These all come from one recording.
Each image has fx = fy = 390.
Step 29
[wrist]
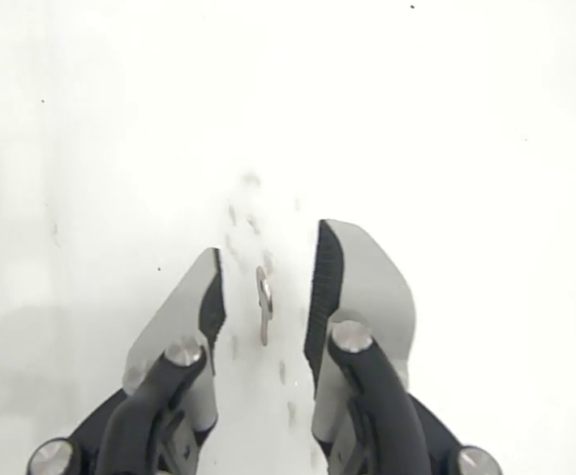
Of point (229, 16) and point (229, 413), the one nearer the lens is point (229, 413).
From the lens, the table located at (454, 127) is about 8.0 inches away.
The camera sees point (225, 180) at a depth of 6.5 inches.
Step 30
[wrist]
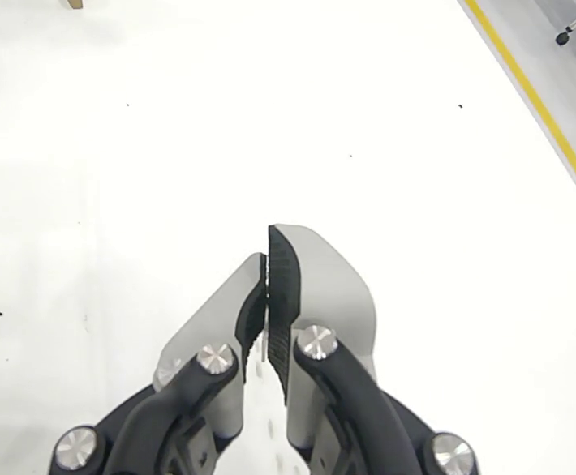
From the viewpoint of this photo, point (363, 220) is 10.7 inches away.
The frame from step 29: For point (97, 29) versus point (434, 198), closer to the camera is point (97, 29).
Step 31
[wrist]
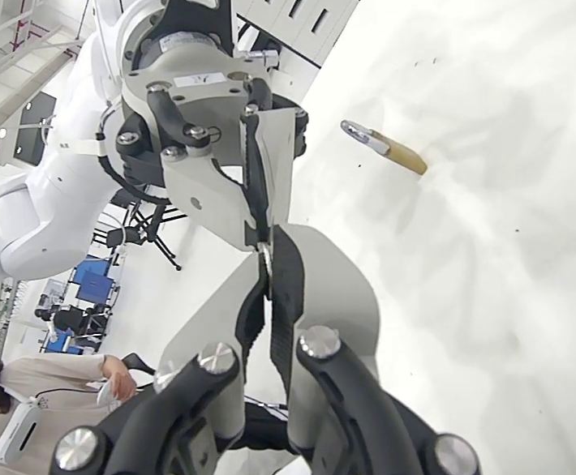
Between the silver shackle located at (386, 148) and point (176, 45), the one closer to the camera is point (176, 45).
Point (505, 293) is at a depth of 8.0 inches.
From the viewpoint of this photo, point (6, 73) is 194.5 inches away.
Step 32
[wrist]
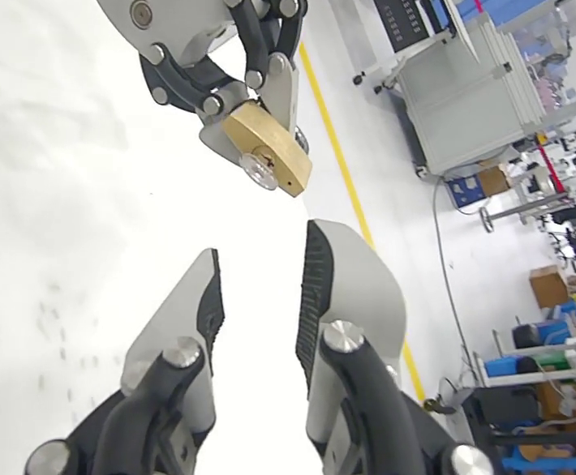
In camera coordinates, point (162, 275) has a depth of 13.8 inches.
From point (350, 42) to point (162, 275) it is 128.7 inches.
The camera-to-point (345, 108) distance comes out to 105.4 inches.
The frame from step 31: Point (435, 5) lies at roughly 13.6 inches from the camera.
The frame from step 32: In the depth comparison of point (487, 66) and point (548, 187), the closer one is point (487, 66).
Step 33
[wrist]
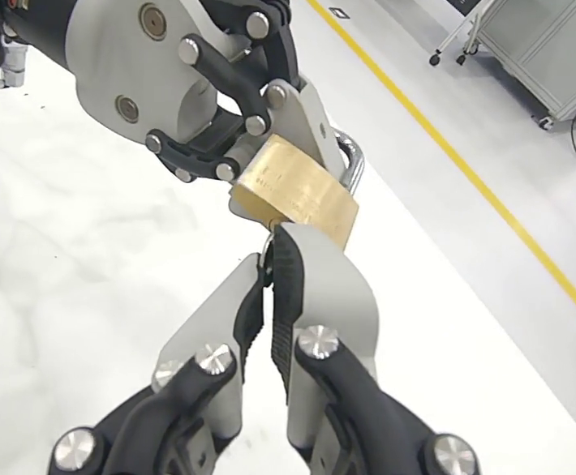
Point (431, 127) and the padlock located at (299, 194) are 92.4 inches apart.
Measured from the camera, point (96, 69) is 5.8 inches away.
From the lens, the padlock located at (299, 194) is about 5.5 inches away.
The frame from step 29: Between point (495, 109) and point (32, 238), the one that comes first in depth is point (32, 238).
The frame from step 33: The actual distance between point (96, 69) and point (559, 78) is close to 135.1 inches.
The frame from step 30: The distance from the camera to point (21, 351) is 6.8 inches.
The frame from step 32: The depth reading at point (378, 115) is 122.1 inches.
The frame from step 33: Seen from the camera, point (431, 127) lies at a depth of 88.9 inches.
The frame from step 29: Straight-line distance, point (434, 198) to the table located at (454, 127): 1.6 inches.
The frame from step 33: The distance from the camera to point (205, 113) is 6.6 inches.
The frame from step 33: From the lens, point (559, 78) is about 109.3 inches away.
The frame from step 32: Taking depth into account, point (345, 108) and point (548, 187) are 133.5 inches apart.
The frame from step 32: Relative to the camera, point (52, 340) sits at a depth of 10.4 inches.
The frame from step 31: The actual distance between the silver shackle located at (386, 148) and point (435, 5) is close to 6.5 inches.
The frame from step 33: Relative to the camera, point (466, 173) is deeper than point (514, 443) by 69.2 inches.
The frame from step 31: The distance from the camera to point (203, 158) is 6.1 inches.
